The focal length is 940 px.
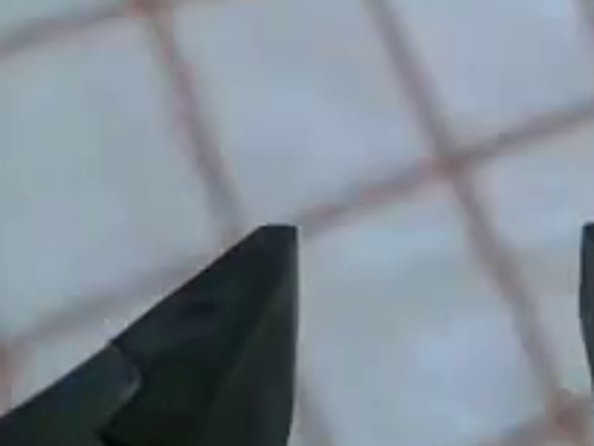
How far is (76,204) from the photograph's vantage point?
0.706 ft

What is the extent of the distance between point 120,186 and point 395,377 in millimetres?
76

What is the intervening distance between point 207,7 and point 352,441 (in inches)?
4.28

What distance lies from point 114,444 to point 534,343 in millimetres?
175

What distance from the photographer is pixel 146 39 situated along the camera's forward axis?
226mm

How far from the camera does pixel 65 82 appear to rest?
0.725 ft

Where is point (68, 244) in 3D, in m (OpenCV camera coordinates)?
(-0.051, 0.004, 0.213)

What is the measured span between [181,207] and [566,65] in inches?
4.20

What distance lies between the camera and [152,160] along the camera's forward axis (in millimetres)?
220

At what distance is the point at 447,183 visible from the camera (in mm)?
228

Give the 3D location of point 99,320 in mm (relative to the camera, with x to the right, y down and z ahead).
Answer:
(-43, 21, 210)

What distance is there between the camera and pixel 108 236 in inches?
8.44

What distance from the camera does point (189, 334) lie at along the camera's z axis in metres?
0.077

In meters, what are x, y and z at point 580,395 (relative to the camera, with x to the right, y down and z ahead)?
(0.067, 0.040, 0.221)

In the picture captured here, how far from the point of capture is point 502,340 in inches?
8.71

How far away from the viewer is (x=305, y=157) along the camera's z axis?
22.5 cm

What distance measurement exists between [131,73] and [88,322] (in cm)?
5.9

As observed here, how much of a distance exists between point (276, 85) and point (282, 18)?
0.059ft
